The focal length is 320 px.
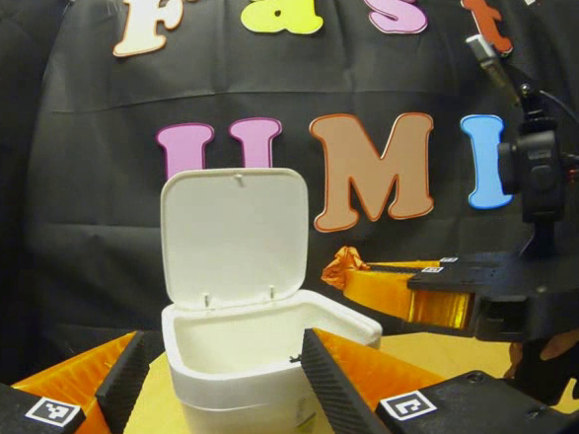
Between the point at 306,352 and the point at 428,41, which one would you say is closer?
the point at 306,352

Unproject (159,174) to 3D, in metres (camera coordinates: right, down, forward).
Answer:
(-0.321, -0.118, 0.716)

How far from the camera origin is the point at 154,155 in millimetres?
710

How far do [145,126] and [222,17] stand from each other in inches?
16.67

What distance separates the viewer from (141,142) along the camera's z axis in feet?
2.309

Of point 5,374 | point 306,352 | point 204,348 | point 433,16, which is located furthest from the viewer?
point 433,16

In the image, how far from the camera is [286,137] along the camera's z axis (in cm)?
71.2

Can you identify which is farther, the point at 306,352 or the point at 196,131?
the point at 196,131

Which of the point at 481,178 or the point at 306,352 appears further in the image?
the point at 481,178

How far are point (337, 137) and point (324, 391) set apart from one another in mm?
653

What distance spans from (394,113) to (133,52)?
2.416 feet

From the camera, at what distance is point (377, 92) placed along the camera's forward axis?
2.331ft

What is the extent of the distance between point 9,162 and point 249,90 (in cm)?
69.5

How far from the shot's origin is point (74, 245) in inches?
27.81

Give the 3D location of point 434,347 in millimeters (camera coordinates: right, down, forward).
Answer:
(341, 334, 593)

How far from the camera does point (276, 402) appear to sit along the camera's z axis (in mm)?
231

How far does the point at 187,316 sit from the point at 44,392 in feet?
0.956

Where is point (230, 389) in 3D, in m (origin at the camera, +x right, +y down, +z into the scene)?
(-0.037, 0.155, 0.209)

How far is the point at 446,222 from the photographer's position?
0.749 meters

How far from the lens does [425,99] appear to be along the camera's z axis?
71.0cm

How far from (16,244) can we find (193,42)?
0.834 m

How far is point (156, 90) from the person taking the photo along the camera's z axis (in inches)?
27.23

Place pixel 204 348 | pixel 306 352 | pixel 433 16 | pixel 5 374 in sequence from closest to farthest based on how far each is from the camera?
1. pixel 306 352
2. pixel 204 348
3. pixel 5 374
4. pixel 433 16
